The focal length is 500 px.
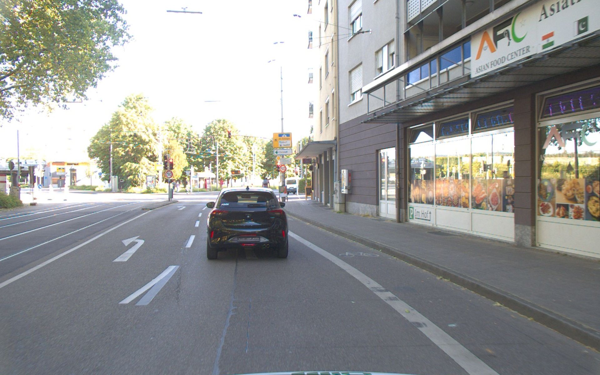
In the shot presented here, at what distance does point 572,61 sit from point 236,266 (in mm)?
6647

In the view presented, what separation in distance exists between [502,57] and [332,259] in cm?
492

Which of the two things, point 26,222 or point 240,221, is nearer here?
point 240,221

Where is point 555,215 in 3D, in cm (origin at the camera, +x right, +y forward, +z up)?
(485, 975, -57)

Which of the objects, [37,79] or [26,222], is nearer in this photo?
[26,222]

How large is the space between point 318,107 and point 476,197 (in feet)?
78.8

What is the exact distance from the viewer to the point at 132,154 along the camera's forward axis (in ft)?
260

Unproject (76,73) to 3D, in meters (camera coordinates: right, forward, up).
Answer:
(-15.31, 33.81, 7.06)

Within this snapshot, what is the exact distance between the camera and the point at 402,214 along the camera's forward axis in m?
16.8

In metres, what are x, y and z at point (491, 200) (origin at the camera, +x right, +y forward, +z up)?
(4.41, 11.92, -0.36)

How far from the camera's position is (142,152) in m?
79.9

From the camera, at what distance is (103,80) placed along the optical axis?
3499cm

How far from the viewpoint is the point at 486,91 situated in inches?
422

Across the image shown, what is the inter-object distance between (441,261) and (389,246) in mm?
2391

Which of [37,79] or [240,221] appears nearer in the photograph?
[240,221]

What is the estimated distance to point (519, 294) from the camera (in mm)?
6564

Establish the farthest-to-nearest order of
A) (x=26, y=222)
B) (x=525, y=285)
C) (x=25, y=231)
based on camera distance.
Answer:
(x=26, y=222) > (x=25, y=231) > (x=525, y=285)

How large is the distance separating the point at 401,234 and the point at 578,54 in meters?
7.00

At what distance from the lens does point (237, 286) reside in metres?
7.68

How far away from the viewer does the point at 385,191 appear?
18.8 metres

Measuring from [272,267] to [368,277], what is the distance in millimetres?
1855

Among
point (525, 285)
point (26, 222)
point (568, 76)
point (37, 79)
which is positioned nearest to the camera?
point (525, 285)

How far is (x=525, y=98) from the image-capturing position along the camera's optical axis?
10397mm
